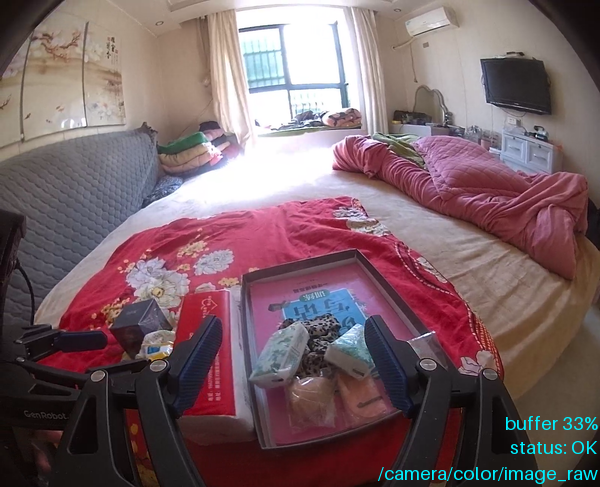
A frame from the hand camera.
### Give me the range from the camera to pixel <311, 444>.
0.163m

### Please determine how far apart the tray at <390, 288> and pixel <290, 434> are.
0.249m

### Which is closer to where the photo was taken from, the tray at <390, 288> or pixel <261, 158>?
The tray at <390, 288>

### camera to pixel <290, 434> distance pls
0.188m

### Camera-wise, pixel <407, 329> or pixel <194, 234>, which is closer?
Pixel <407, 329>

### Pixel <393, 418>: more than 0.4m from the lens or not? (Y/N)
N

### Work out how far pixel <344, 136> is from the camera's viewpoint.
2.748m

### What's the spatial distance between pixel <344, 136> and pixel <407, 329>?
3.034m

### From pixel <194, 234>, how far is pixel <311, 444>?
0.632m

